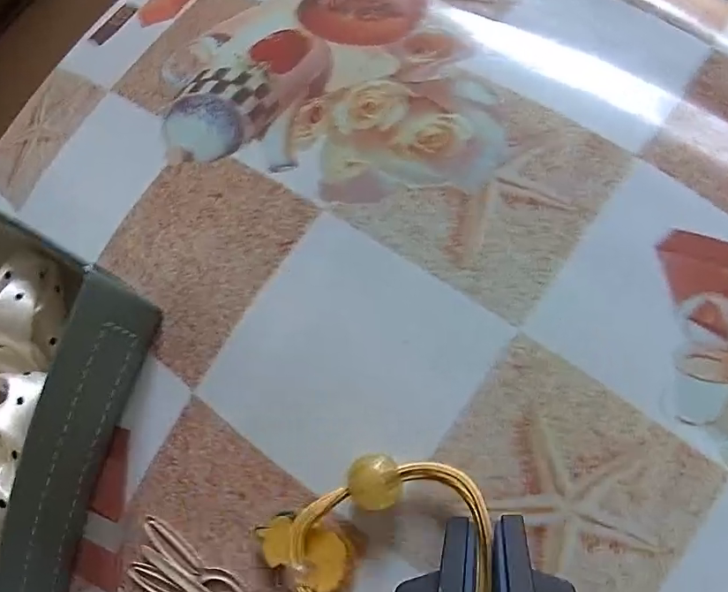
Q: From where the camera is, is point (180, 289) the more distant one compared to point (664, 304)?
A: yes
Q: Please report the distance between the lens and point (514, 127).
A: I'd estimate 15.2cm.
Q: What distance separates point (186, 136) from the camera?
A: About 18.4cm.
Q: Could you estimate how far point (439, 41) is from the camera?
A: It's roughly 17.1cm from the lens.
